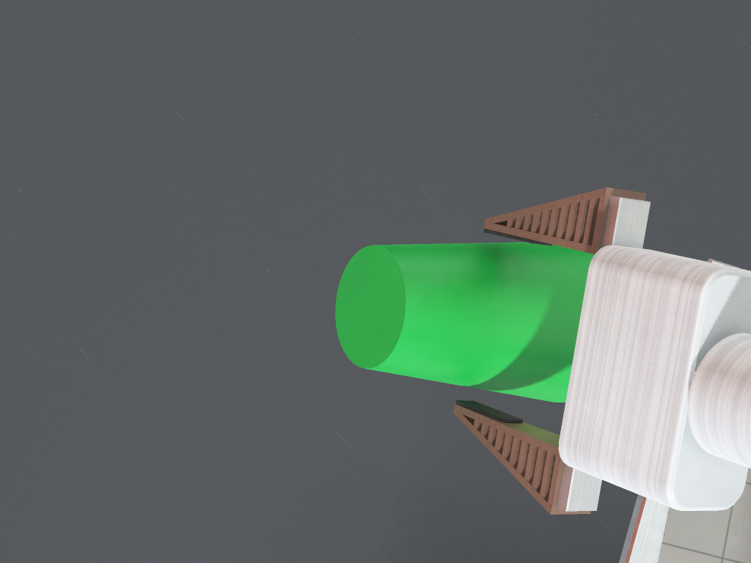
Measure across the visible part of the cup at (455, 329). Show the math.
Real size ≈ 5.9 cm
Edges: (446, 383), (471, 243)
Size in the image = sqrt((471 - 446)^2 + (383 - 243)^2) = 142 px
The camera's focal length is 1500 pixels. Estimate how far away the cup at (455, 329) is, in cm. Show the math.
Distance = focal length * real size / size in the image = 1500 * 5.9 / 142 = 62.3 cm
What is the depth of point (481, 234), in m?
1.684
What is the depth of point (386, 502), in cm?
160.0
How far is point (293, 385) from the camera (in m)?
1.633
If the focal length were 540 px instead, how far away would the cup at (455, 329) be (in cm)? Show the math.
Distance = focal length * real size / size in the image = 540 * 5.9 / 142 = 22.4 cm
